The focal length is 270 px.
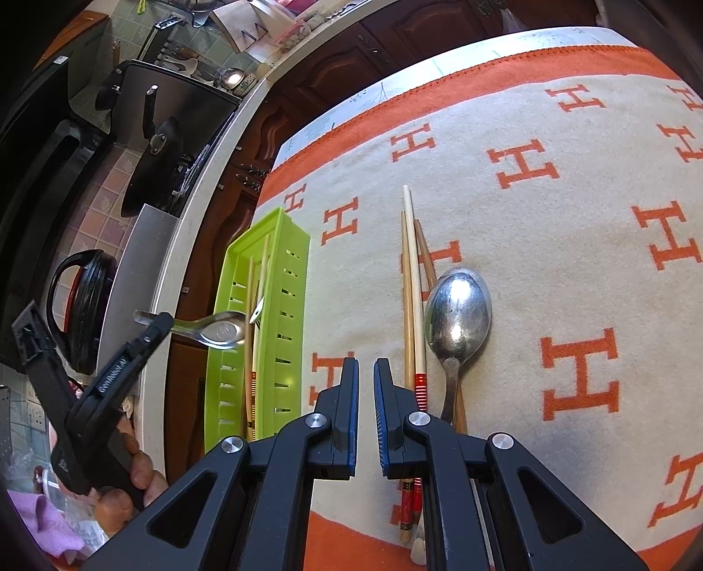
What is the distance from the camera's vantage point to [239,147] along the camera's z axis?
52.8 centimetres

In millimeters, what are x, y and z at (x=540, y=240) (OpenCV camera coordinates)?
(108, -37, 137)

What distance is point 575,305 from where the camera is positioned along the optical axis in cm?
11.5

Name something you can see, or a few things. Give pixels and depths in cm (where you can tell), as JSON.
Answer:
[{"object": "black pan", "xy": [150, 163]}, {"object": "large metal spoon", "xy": [457, 308], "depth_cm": 14.8}, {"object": "green slotted utensil tray", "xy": [288, 281], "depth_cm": 24.1}, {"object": "cooker", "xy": [84, 303]}, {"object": "cloth-covered table", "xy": [571, 185], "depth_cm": 12.8}]

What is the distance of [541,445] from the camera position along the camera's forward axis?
105mm

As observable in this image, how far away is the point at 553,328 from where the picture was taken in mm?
120

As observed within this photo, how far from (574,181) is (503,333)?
0.118 metres

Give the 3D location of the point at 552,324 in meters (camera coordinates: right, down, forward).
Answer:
(0.104, 0.013, 0.121)

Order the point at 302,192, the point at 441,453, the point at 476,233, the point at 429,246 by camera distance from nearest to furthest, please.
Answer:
the point at 441,453, the point at 476,233, the point at 429,246, the point at 302,192

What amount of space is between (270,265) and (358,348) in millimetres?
108

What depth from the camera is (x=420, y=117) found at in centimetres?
23.4

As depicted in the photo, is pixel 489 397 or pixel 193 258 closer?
pixel 489 397

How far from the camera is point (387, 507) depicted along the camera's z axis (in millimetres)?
142

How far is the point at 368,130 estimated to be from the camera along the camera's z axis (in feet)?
0.923

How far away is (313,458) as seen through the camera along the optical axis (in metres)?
0.067

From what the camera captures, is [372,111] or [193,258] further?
[193,258]

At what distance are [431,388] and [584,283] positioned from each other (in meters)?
0.112

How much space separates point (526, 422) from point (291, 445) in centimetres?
12.0
